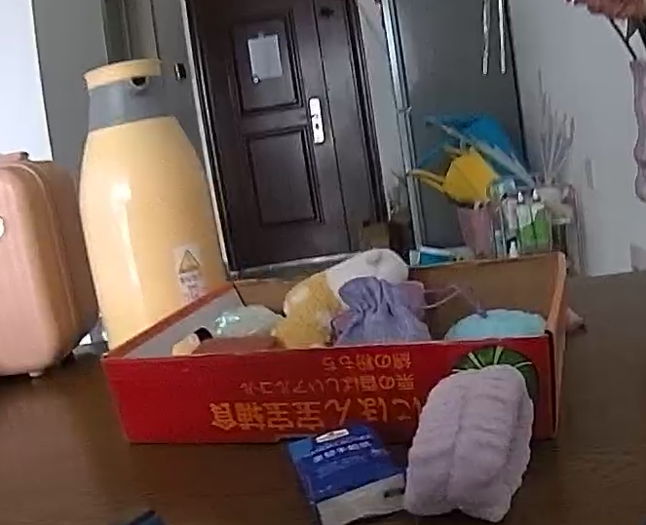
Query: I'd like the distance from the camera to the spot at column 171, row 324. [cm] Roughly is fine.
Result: 62
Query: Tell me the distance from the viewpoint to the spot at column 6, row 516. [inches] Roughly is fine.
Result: 18
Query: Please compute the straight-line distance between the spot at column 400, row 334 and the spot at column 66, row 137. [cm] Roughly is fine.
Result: 291
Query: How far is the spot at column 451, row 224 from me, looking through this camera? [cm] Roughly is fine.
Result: 323
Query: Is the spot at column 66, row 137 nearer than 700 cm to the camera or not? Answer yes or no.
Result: yes
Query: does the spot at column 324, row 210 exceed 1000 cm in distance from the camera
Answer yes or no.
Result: no
